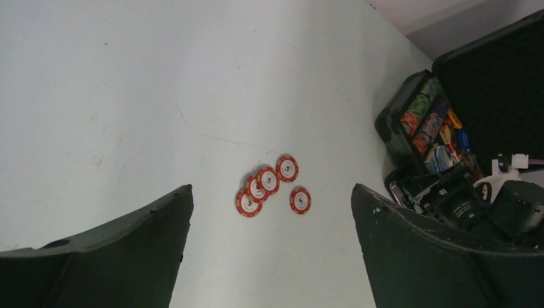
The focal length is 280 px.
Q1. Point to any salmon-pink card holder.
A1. Salmon-pink card holder not found.

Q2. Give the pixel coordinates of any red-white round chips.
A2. (268, 181)

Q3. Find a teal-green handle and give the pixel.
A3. No teal-green handle in this image.

